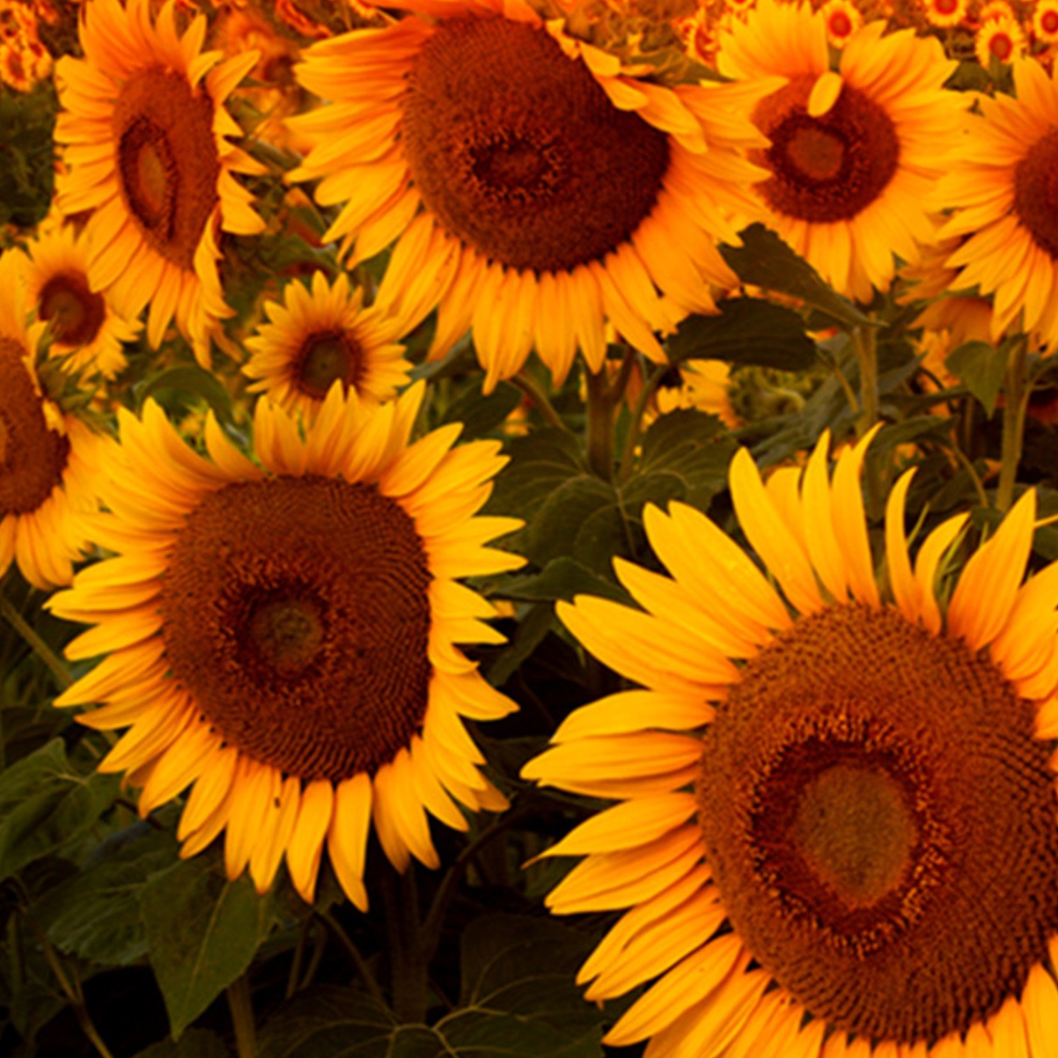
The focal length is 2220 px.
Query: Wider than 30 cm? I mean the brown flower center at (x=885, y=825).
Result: No.
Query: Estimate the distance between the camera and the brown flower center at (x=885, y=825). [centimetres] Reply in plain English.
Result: The camera is separated from the brown flower center at (x=885, y=825) by 65 cm.
